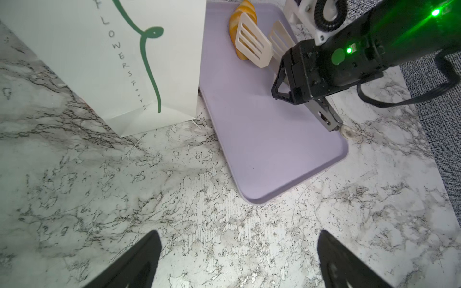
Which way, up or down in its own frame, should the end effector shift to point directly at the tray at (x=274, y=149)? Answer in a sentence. In the gripper's own frame, the vertical direction toward the tray at (x=274, y=149) is down.
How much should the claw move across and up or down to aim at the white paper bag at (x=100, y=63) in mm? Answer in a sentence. For the TCP to aim directly at the white paper bag at (x=100, y=63), the required in-plane correction is 104 mm to the left and 86 mm up.
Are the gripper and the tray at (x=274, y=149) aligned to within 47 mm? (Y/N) N.
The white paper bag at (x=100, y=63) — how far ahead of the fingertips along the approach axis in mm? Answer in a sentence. Counting only the direction the gripper points, the white paper bag at (x=100, y=63) is ahead of the jaw tips by 78 mm.
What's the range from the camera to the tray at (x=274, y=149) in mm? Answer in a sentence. The camera's distance to the tray at (x=274, y=149) comes out to 299 mm.
